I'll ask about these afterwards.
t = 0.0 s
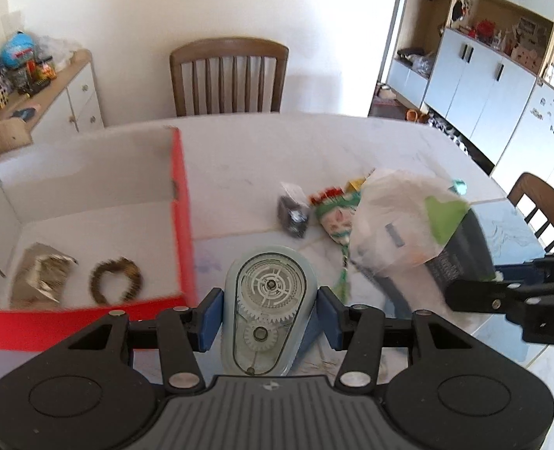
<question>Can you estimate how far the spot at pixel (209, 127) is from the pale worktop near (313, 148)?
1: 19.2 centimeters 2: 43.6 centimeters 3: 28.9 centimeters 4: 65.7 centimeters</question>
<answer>1</answer>
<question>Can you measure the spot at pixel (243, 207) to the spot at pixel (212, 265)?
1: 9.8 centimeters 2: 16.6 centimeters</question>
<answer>1</answer>
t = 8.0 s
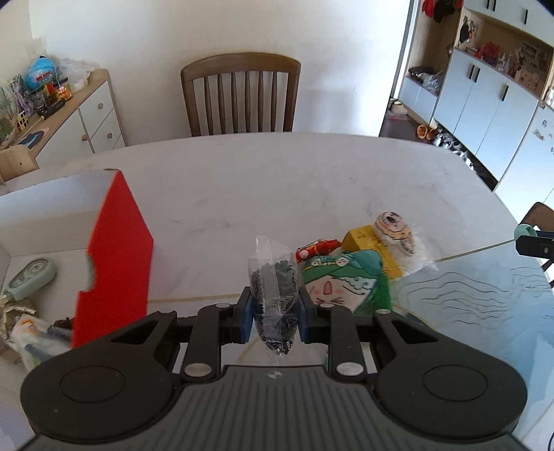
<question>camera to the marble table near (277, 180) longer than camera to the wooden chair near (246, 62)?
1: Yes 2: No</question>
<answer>2</answer>
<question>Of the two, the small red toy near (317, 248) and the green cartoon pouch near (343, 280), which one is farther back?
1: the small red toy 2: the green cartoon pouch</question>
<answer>1</answer>
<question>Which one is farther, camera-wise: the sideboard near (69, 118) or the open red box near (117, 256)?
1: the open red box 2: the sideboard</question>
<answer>2</answer>
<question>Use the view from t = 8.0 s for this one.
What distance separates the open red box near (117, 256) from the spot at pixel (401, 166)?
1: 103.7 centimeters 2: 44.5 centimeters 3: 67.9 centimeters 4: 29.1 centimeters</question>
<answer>2</answer>
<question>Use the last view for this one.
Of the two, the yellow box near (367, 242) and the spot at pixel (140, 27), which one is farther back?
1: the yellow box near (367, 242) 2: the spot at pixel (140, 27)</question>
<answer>2</answer>
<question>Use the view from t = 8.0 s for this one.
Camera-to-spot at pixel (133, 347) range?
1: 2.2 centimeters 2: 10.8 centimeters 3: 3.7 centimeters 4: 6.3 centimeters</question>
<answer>4</answer>
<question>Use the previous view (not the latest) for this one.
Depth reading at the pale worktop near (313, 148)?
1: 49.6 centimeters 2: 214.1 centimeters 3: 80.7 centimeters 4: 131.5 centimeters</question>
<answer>1</answer>
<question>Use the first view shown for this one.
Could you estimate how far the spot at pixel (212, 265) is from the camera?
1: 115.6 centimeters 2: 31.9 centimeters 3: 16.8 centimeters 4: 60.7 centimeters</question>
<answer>2</answer>
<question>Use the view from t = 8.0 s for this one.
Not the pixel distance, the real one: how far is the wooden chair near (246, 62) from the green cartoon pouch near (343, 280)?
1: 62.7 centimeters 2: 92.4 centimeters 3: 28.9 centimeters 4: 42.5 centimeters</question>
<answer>2</answer>
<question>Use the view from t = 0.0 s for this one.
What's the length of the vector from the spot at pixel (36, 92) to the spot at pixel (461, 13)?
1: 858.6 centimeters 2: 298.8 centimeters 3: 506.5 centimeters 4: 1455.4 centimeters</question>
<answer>2</answer>
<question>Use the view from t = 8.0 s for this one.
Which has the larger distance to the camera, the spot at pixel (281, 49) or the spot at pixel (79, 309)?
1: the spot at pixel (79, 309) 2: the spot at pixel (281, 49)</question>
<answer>2</answer>
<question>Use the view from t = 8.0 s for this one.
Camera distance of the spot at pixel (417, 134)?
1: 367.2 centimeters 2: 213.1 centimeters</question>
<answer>2</answer>
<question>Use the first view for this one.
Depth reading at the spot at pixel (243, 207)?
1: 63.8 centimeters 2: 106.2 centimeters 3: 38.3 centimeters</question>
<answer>3</answer>
